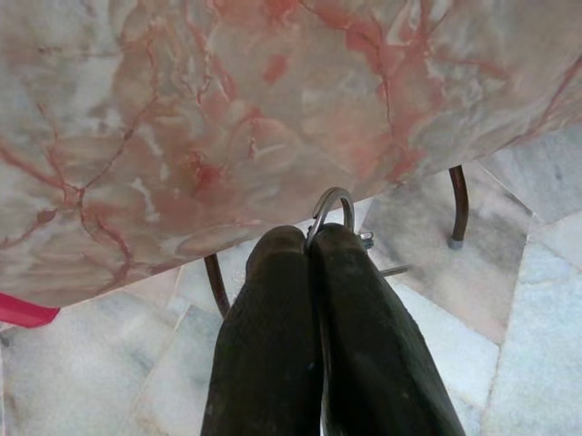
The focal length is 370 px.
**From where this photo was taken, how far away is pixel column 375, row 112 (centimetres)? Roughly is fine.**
It's roughly 37 centimetres from the lens.

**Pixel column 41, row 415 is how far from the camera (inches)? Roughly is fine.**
I'd estimate 26 inches.

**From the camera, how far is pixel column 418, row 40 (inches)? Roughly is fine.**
I'd say 12 inches.

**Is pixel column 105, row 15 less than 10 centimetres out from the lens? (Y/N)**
N

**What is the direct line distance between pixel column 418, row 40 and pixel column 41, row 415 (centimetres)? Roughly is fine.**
I get 84 centimetres.

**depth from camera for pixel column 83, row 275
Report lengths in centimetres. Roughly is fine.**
Close to 44 centimetres.

